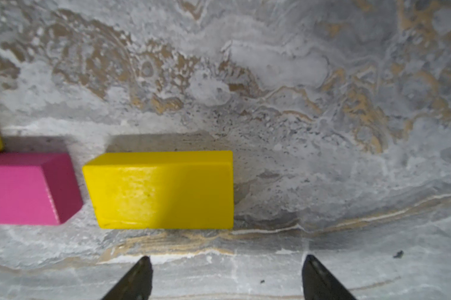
- Before grasping the small yellow block at (149, 189), should you move the gripper right? Yes or no?
- no
- What is the projected distance from the fingertips to the magenta block at (9, 188) along the approach direction?
- 7 mm
- right of the claw: the magenta block at (9, 188)? Yes or no?
- no
- Please tell me how far I should go up or down in the gripper's frame to center on the magenta block at (9, 188).
- up: 37 mm
